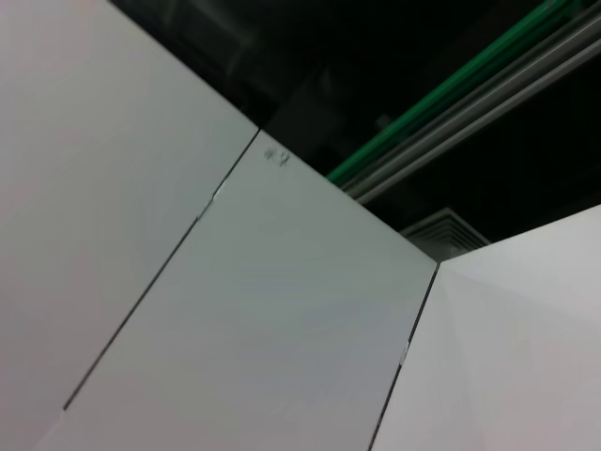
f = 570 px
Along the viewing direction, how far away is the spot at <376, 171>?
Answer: 2591 mm
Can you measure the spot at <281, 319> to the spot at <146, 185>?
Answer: 281 mm
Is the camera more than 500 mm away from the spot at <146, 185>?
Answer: yes
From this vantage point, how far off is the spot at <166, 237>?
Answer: 816 mm
